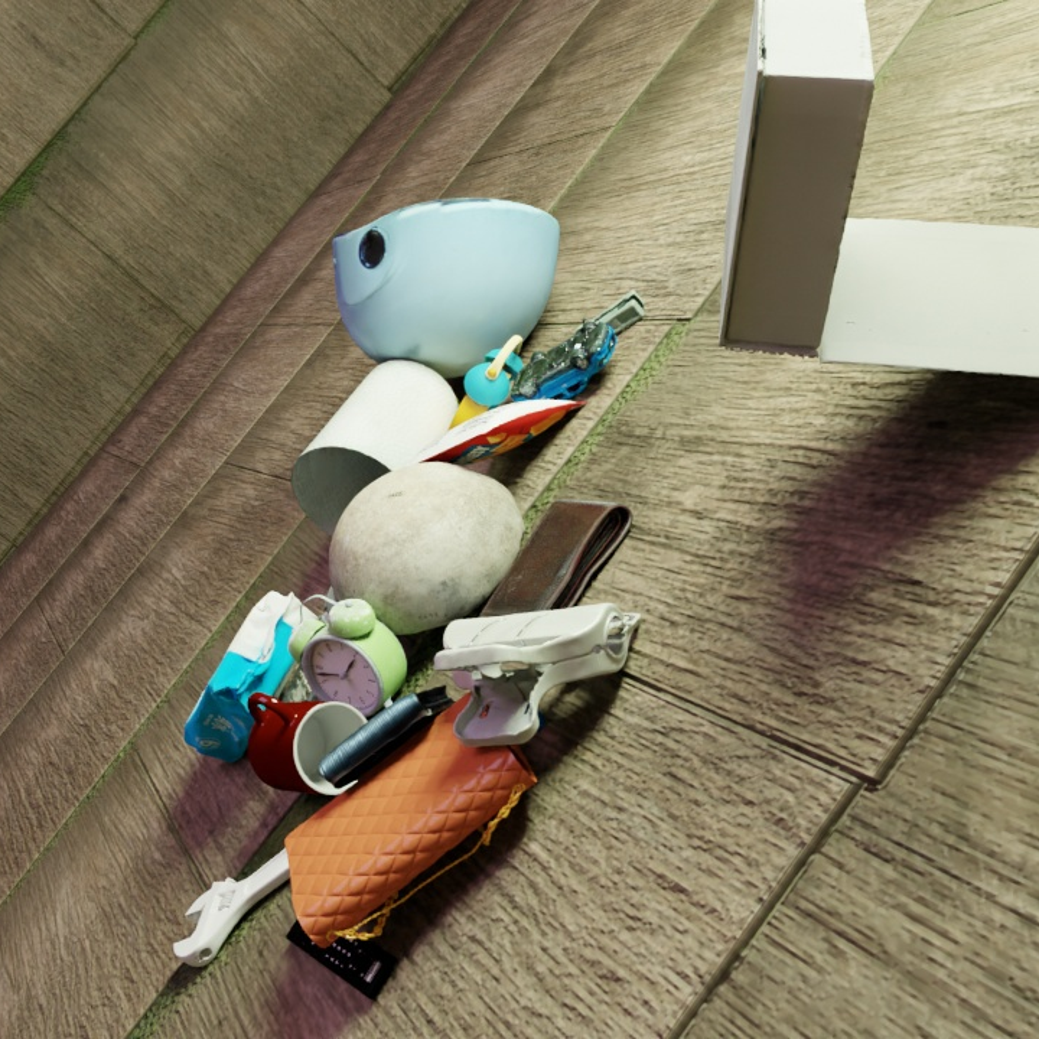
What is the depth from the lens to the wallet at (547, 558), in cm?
101.9
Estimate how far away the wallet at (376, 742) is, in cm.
95.5
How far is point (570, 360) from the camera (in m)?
1.20
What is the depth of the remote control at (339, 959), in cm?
91.1
